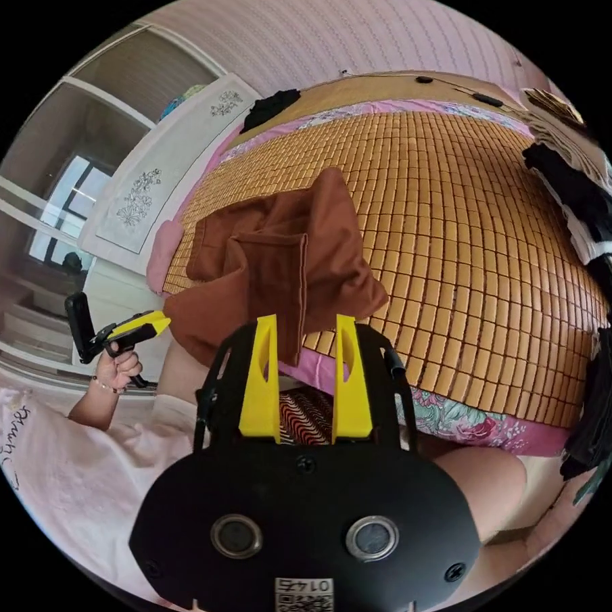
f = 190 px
Q: Compute the depth of the spot at 324,372 in camera coordinates. A rough figure will do.
A: approximately 28 centimetres
Q: Compute the depth of the spot at 185,424 in camera coordinates. A rough figure will do.
A: approximately 27 centimetres
Q: Compute the depth of the spot at 197,190 in camera coordinates. A rough figure will do.
A: approximately 89 centimetres
Q: Compute the depth of the spot at 264,162 in camera coordinates. A rough figure will do.
A: approximately 59 centimetres
